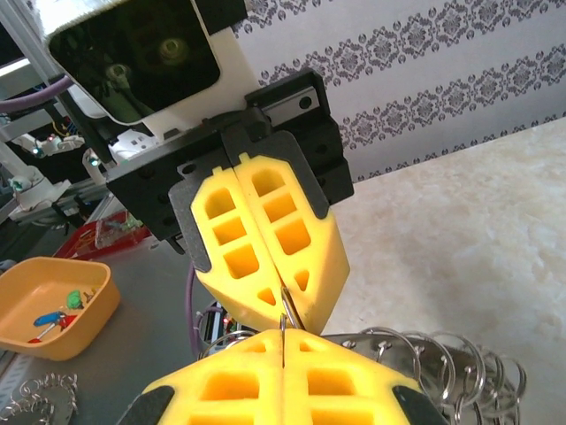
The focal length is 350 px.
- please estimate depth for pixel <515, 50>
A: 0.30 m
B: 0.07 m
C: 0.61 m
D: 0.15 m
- C
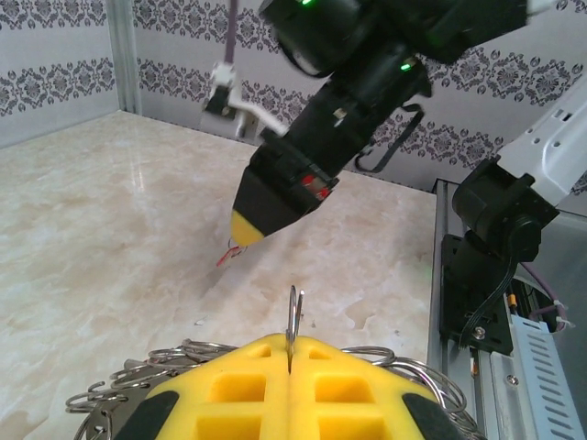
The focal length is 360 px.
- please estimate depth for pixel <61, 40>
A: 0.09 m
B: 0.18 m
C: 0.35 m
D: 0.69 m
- D
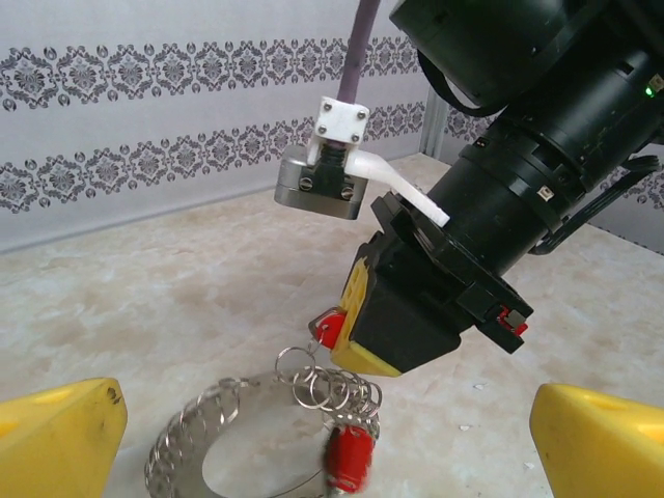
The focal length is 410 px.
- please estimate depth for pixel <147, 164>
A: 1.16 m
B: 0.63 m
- B
